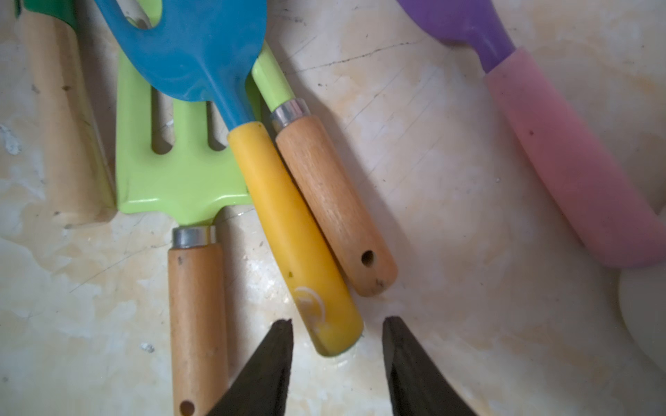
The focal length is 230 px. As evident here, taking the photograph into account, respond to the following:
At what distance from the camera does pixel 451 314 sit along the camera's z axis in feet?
0.406

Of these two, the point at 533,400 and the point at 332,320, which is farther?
the point at 533,400

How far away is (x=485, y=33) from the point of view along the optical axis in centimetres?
9.8

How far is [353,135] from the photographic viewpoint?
4.72 inches

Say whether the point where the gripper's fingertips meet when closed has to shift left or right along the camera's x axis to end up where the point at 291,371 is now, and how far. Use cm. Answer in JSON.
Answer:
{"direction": "left", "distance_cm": 2.4}

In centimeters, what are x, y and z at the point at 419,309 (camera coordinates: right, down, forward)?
(4.5, 5.2, 12.4)

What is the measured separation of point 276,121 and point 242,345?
11.2 centimetres

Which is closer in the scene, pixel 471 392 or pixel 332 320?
pixel 332 320

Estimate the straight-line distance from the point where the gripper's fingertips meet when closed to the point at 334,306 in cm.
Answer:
1.1

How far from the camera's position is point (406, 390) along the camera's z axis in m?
0.071

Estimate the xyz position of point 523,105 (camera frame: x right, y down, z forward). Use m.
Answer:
(0.082, -0.040, 0.101)

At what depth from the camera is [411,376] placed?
0.066 metres

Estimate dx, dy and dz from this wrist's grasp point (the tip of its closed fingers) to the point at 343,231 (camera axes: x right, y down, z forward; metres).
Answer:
(0.004, -0.040, 0.006)

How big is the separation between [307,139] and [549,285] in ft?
0.465

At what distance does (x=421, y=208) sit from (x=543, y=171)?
0.056 m

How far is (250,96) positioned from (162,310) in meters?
0.117

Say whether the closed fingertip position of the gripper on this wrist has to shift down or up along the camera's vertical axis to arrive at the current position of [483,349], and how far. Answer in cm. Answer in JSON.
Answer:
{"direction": "down", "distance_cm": 2.2}

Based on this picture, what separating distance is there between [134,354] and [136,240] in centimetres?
6.0

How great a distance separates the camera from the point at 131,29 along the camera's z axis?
0.103 m

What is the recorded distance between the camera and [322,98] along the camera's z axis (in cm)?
11.9

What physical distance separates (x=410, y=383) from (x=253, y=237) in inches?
3.67

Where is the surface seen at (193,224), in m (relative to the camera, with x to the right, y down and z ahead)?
(-0.068, 0.009, 0.111)

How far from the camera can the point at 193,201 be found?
0.112 metres

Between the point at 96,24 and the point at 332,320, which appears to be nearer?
the point at 332,320

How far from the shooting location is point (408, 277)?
0.404 ft
